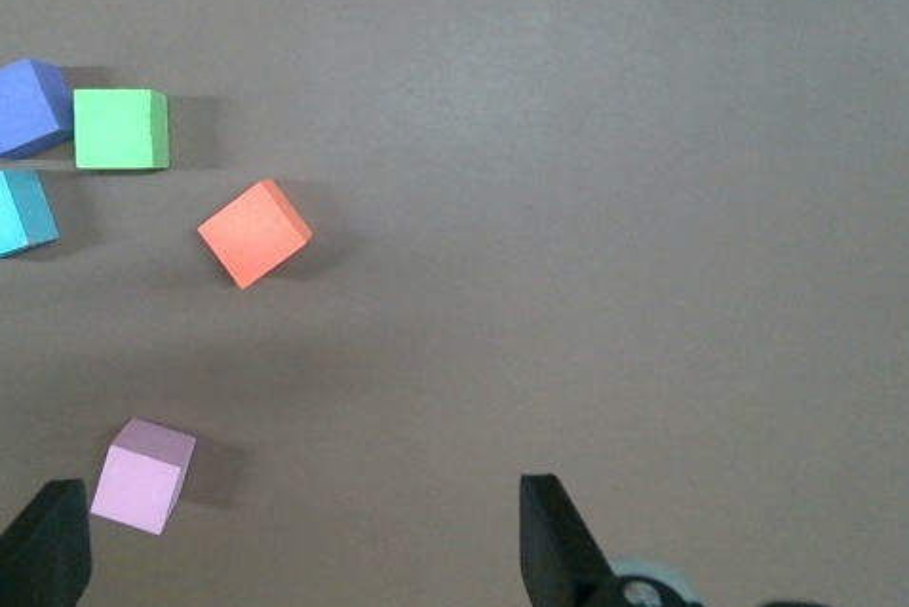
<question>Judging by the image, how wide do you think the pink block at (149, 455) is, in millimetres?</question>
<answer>Close to 62 mm.</answer>
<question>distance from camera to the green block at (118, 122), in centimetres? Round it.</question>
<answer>Somewhere near 56 cm.</answer>
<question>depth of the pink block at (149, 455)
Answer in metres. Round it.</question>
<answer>0.58 m, roughly.</answer>
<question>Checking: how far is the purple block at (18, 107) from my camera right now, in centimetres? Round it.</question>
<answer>Somewhere near 56 cm.</answer>
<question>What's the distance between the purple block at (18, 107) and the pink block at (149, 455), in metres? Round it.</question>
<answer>0.29 m or so.</answer>
